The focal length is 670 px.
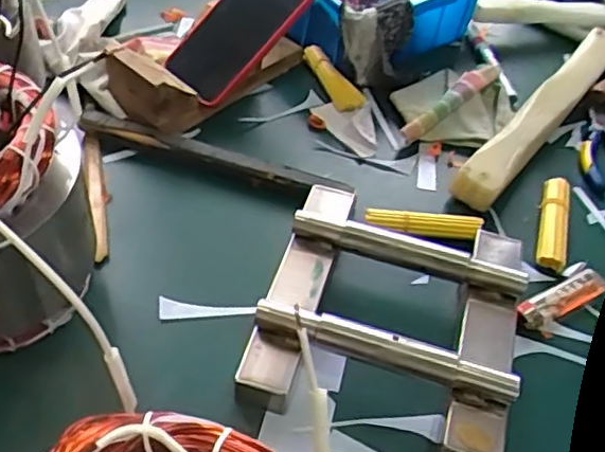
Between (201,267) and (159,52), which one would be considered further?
(159,52)

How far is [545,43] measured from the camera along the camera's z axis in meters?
0.836

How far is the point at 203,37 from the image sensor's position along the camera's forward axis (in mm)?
673

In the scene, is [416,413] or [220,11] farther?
[220,11]

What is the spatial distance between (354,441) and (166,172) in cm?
29.3

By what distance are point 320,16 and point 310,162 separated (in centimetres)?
16.6

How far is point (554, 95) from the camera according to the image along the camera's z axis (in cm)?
66.5

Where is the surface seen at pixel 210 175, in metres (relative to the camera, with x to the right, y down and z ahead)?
(-0.083, -0.046, 0.597)

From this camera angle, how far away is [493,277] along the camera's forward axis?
50.4 cm

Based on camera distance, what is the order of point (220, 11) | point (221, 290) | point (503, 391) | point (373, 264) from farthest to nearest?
1. point (220, 11)
2. point (221, 290)
3. point (373, 264)
4. point (503, 391)

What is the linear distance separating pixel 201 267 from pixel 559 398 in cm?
31.0

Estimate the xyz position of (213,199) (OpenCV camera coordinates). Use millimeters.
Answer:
(-80, -24, 598)

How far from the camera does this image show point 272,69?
701mm

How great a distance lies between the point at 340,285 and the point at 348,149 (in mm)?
157

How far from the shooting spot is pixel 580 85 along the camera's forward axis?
2.262 ft

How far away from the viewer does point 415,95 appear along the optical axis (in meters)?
0.693

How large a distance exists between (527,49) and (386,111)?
0.840ft

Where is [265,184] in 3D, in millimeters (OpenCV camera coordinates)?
(-33, -37, 592)

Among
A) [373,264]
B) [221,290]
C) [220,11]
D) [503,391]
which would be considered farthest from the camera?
[220,11]

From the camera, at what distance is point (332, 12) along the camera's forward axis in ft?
2.234

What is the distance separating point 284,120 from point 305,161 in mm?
59

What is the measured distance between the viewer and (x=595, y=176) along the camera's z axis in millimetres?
641
